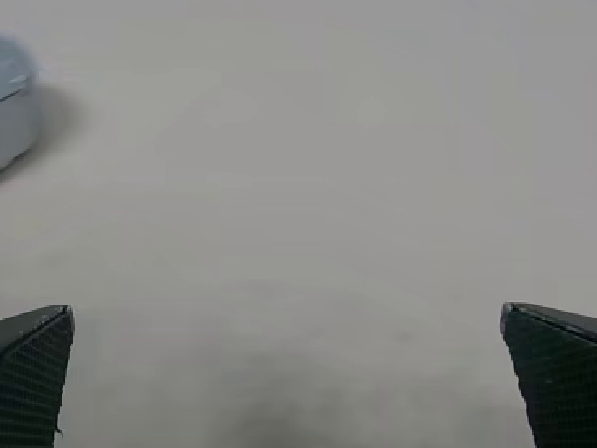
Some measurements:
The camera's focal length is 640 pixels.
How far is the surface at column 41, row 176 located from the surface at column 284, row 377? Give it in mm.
approx 119 mm
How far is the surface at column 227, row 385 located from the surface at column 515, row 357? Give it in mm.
approx 70 mm
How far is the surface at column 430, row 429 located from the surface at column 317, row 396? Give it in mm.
approx 26 mm
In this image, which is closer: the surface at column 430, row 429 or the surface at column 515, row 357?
The surface at column 515, row 357, it seems.
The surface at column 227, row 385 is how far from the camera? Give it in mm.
Close to 151 mm.
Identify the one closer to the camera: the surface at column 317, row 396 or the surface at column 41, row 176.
Should be the surface at column 317, row 396.
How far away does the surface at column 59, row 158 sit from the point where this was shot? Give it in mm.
Roughly 224 mm.
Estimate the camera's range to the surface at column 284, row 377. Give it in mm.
I'd estimate 153 mm.
